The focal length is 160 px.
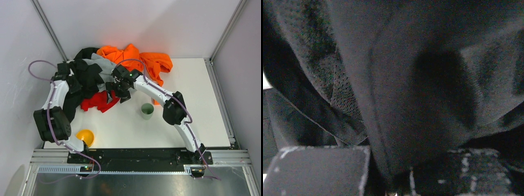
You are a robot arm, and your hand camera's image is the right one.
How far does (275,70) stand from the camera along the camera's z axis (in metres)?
0.17
